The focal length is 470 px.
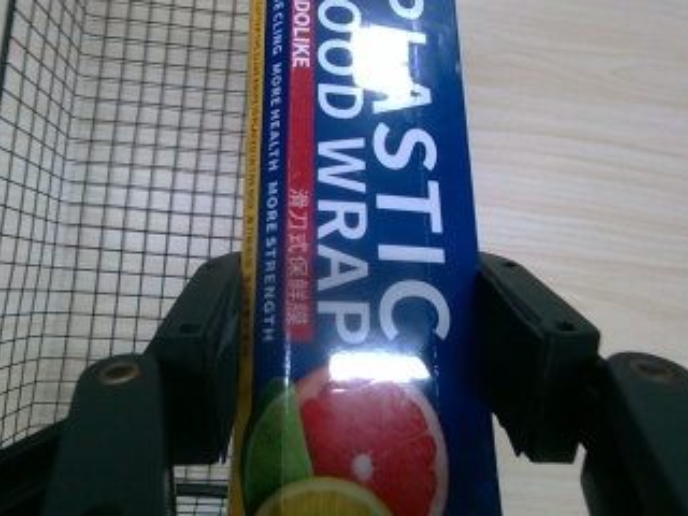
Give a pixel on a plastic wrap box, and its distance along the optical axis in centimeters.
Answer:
(373, 267), 8.7 centimeters

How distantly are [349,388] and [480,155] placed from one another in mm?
262

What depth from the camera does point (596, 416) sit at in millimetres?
71

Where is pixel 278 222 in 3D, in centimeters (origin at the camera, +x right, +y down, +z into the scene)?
(-1.2, -0.7, 8.5)

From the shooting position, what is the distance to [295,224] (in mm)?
85

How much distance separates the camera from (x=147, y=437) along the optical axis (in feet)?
0.174

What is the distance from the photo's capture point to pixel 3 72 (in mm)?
199

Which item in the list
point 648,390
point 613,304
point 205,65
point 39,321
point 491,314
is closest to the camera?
point 648,390

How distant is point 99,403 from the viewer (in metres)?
0.058

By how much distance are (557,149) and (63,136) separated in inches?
12.32

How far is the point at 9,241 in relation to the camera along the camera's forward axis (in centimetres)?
25.5

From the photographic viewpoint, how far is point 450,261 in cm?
9.2

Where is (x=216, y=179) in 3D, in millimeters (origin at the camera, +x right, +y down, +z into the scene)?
(-79, -48, 282)

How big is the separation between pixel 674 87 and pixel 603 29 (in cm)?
6.4

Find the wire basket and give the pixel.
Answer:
(93,216)

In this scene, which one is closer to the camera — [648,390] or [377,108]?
[648,390]

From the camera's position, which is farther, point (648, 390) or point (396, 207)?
point (396, 207)

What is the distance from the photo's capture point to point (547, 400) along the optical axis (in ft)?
0.245

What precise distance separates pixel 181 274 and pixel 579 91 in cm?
28.8
